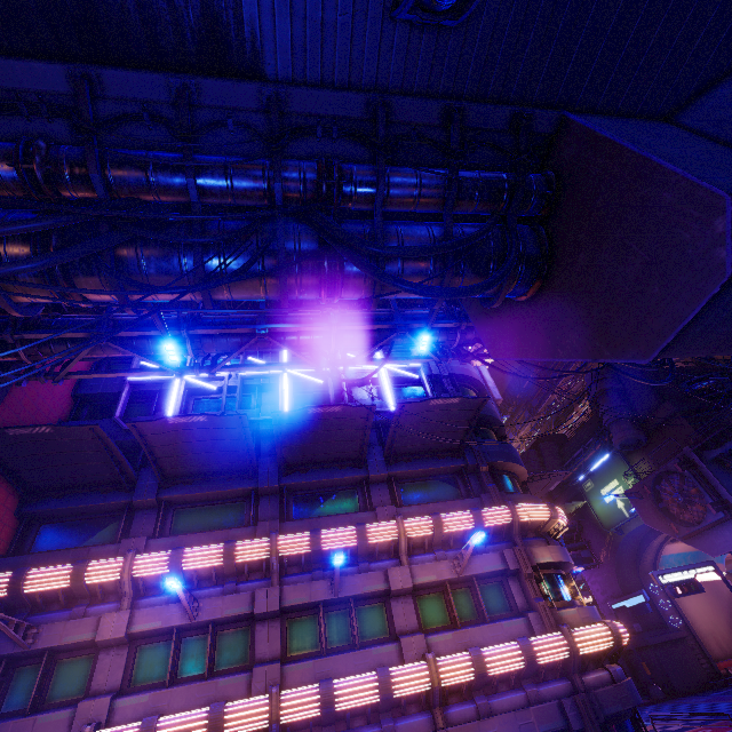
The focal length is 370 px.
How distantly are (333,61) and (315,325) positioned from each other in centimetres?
764

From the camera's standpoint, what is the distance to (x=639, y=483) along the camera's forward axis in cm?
2870

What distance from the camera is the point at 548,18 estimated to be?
6812 millimetres

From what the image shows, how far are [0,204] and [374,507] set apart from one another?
50.5 feet

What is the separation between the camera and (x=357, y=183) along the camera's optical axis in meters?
7.20

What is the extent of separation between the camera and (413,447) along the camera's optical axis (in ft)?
58.0

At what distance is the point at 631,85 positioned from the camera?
25.8ft

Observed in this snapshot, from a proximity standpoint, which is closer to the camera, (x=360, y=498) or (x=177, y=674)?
(x=177, y=674)

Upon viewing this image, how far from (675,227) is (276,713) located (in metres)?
15.5

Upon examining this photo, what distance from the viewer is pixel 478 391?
78.9 feet

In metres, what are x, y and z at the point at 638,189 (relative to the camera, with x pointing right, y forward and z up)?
(4.58, 6.15, 2.97)

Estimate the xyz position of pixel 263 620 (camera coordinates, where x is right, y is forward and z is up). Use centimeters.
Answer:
(-371, 1327, -922)

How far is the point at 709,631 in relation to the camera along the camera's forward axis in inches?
1444

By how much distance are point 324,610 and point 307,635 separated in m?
0.96

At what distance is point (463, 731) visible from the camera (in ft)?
37.8

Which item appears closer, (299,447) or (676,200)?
(676,200)

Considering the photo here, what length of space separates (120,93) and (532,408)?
7804 centimetres

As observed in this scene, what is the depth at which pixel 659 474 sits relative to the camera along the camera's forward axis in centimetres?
2709

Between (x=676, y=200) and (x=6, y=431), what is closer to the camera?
(x=676, y=200)

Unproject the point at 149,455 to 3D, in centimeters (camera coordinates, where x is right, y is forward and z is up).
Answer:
(-840, 1419, -348)

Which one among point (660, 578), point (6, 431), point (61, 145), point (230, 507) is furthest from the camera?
point (660, 578)

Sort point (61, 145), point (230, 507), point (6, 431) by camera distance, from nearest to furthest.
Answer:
point (61, 145), point (6, 431), point (230, 507)

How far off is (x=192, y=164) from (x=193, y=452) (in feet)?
40.5
